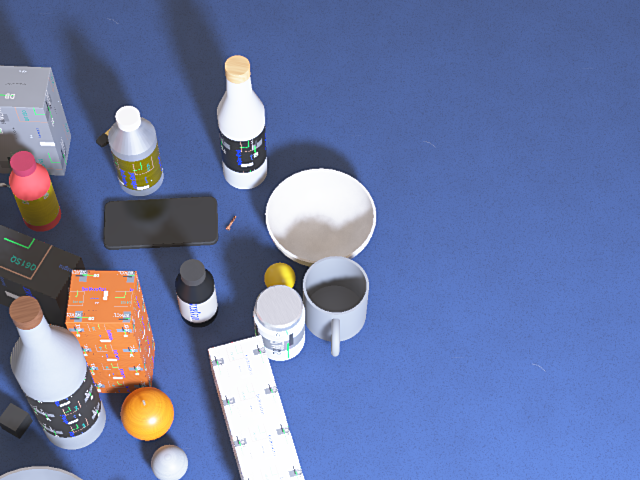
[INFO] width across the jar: 0.06 m
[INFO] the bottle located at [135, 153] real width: 0.06 m
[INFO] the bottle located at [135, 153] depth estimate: 1.53 m
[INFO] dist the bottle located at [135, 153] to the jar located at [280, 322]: 0.30 m
